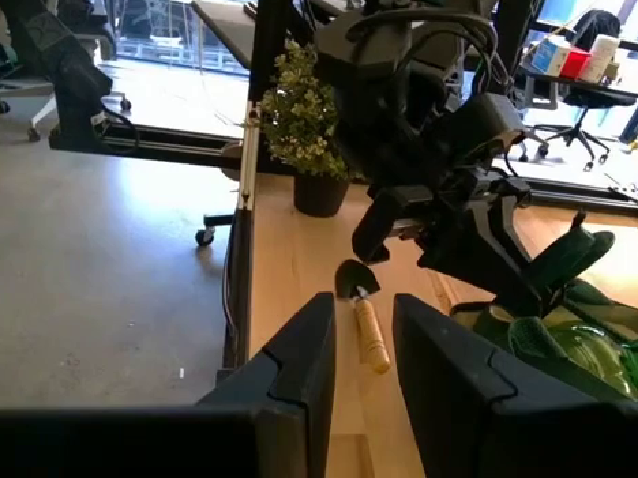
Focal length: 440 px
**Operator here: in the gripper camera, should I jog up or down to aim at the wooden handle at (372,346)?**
down

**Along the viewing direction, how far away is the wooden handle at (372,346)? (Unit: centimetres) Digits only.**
41

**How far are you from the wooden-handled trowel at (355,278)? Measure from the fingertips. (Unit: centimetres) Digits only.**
39

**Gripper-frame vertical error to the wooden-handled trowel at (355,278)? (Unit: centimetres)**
down by 17

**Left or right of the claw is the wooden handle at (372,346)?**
right

